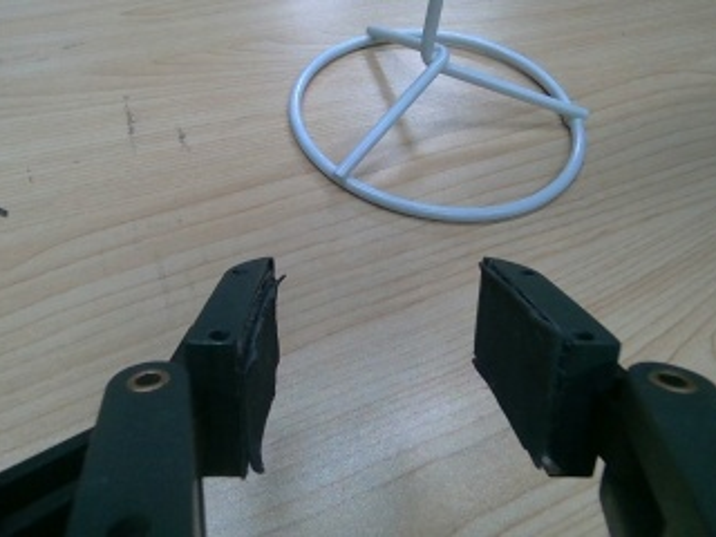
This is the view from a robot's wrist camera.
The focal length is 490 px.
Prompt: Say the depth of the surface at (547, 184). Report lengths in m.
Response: Around 0.211m.

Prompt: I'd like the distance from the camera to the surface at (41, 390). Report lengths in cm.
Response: Somewhere near 13.9cm.

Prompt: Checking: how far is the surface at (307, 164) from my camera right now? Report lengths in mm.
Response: 205mm, roughly.

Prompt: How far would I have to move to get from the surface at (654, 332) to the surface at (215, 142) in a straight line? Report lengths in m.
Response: That's roughly 0.184m.

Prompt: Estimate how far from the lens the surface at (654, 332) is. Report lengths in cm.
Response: The camera is 17.2cm from the surface at (654, 332).

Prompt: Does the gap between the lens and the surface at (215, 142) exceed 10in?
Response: No

